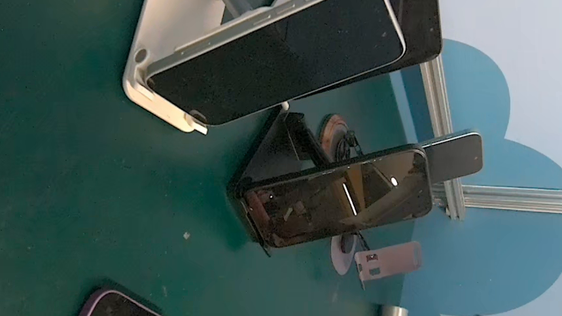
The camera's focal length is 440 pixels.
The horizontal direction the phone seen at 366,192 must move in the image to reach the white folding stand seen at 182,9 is left.
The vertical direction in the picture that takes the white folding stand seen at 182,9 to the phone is down.
